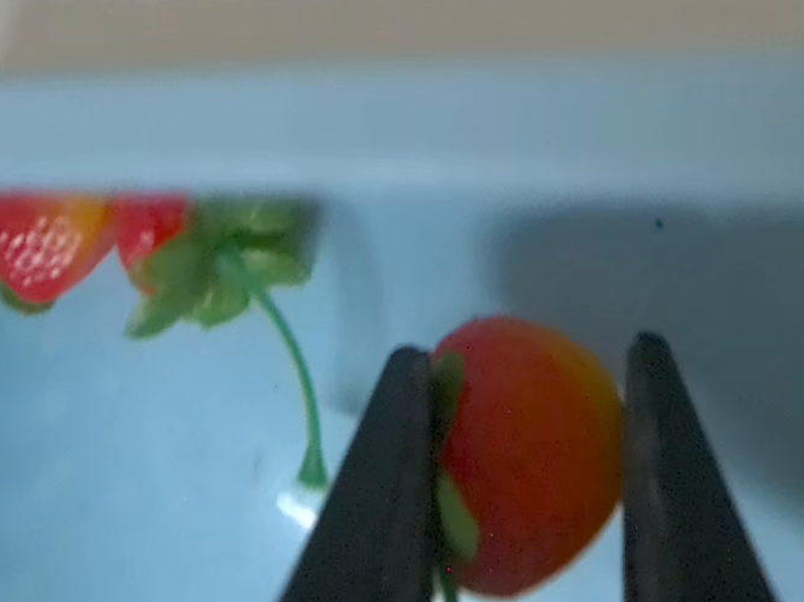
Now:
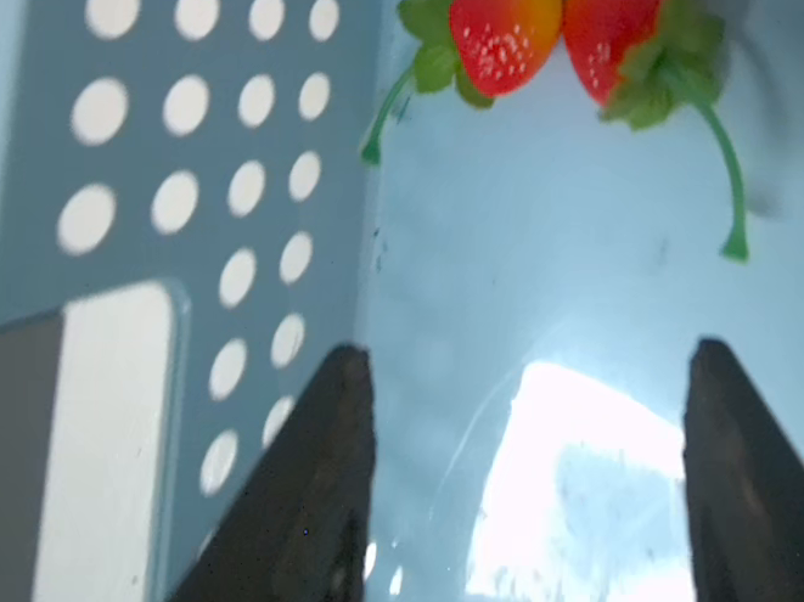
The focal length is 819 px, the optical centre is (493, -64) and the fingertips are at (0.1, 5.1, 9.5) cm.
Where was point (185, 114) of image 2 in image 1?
out of view
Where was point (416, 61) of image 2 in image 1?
out of view
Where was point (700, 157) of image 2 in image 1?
[276, 359]
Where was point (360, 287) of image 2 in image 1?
out of view
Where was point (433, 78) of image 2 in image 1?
out of view
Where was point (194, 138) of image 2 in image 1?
out of view
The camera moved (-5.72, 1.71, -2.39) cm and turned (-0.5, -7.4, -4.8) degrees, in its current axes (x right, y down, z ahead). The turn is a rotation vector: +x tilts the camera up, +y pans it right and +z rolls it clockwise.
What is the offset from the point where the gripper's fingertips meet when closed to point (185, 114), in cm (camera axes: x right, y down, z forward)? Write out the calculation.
Match in image 1: out of view, so can't triangulate
Depth ≈ 14.0 cm
Right of the camera ≈ -5.3 cm
Down from the camera ≈ 2.8 cm
From the fingertips = (right, down, depth) − fingertips = (-5.3, 2.8, 14.0) − (0.1, 5.1, 9.5) = (-5.4, -2.3, 4.5) cm
If I closed now, would that point be between the fingertips? no
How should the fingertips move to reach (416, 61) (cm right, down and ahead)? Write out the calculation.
Match in image 1: out of view, so can't triangulate
Depth ≈ 16.4 cm
Right of the camera ≈ -1.5 cm
Down from the camera ≈ 2.3 cm
From the fingertips = (right, down, depth) − fingertips = (-1.5, 2.3, 16.4) − (0.1, 5.1, 9.5) = (-1.6, -2.8, 6.9) cm
If I closed now, would that point be between the fingertips? no
